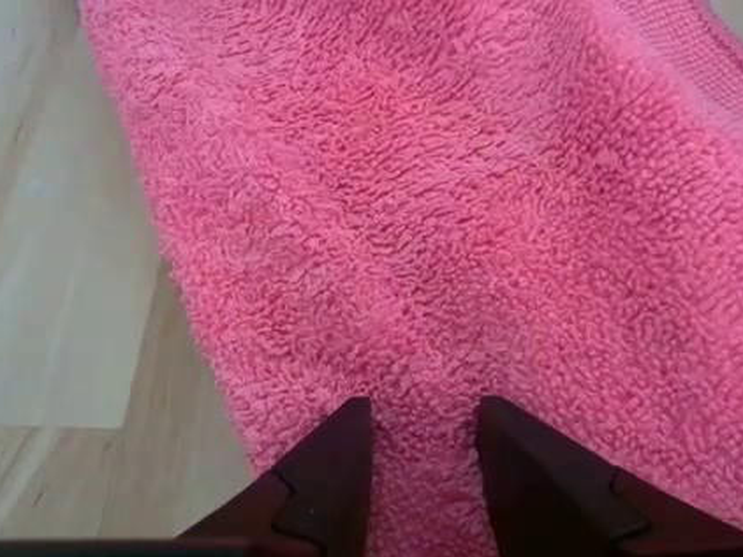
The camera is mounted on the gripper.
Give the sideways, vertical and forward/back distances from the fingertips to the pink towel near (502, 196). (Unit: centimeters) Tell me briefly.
Estimate: 2 cm right, 4 cm up and 4 cm forward.
